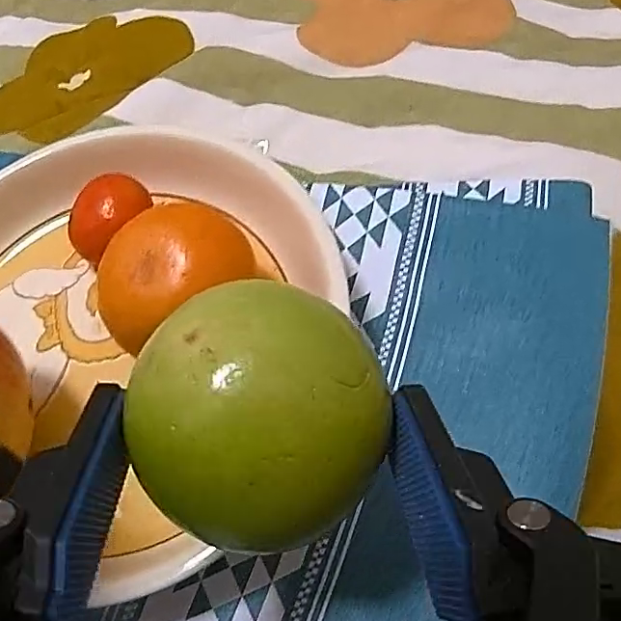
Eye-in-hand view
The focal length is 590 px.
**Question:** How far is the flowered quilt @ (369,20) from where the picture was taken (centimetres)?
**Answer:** 63 centimetres

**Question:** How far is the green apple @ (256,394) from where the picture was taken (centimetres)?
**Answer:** 10 centimetres

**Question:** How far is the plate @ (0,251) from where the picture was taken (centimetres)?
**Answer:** 27 centimetres

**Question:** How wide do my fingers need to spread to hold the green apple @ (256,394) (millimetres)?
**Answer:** 48 millimetres

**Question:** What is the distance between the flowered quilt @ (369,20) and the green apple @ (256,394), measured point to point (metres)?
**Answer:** 0.63 metres

